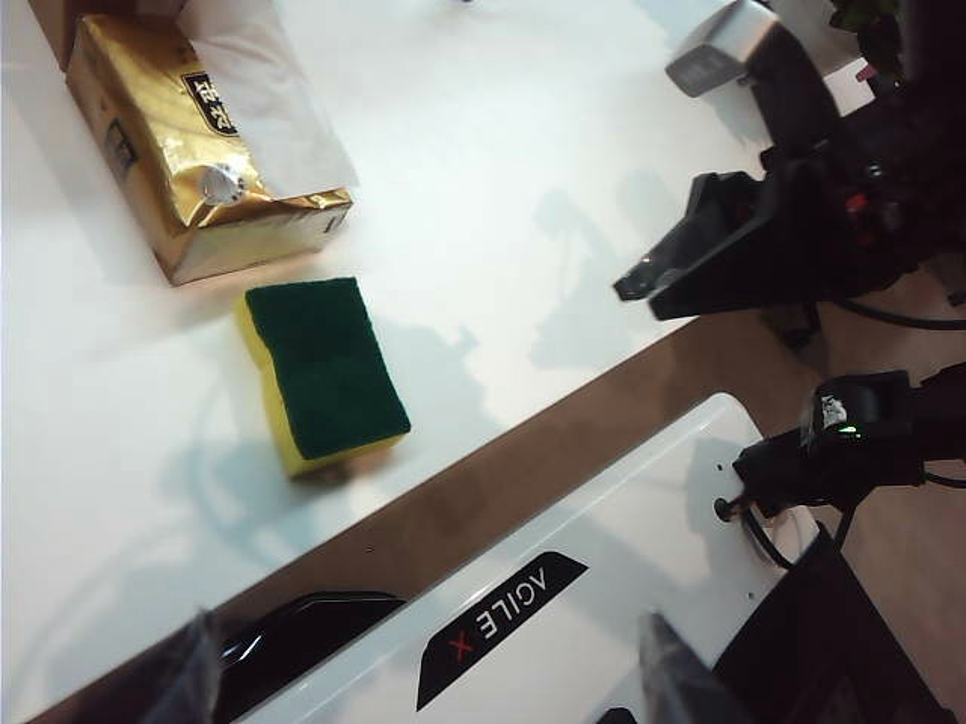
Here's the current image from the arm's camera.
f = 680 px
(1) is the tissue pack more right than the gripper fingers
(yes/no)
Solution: no
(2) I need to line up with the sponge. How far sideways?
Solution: 9.1 cm to the left
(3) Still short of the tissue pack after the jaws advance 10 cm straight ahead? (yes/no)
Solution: yes
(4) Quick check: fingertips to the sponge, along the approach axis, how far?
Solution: 27.3 cm
